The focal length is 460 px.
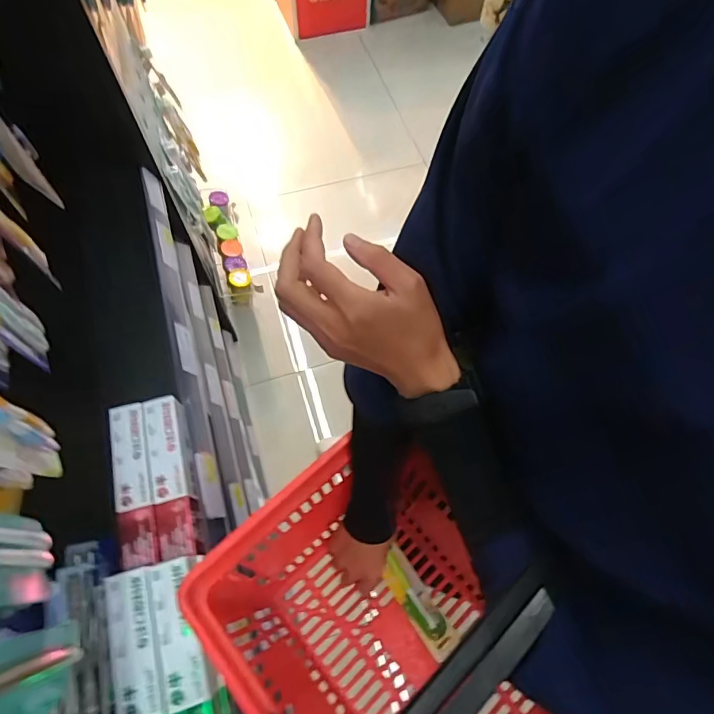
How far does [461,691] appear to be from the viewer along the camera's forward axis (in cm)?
31.3

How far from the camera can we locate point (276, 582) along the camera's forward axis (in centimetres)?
62.2

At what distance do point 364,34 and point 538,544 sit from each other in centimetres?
265.0

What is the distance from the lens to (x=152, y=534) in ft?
1.943

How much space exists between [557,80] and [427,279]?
0.143 metres

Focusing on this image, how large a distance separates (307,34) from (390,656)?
253.5 cm

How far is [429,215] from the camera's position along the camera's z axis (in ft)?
1.028

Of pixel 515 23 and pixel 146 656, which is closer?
pixel 515 23

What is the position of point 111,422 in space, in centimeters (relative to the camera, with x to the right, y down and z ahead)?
(-34.9, 9.3, 64.9)

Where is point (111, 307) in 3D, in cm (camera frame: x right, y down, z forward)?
(-39.6, -8.0, 73.6)

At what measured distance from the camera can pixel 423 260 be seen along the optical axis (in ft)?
1.069

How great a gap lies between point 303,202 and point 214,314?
91.3cm

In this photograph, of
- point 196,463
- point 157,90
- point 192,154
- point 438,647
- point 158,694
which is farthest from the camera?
point 192,154

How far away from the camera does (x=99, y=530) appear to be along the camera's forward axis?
0.649m

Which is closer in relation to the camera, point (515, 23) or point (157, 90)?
point (515, 23)

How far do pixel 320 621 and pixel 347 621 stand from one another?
3.6cm

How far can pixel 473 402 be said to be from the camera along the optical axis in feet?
1.082

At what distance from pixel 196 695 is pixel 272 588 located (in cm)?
15.4

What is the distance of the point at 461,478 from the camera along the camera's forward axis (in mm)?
361

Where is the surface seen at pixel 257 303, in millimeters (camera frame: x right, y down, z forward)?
(-349, -189, 1611)

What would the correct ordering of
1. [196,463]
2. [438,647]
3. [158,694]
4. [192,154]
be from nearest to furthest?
[158,694] → [438,647] → [196,463] → [192,154]

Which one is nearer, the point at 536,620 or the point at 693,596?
the point at 693,596

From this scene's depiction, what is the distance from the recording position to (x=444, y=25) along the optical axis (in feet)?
7.829
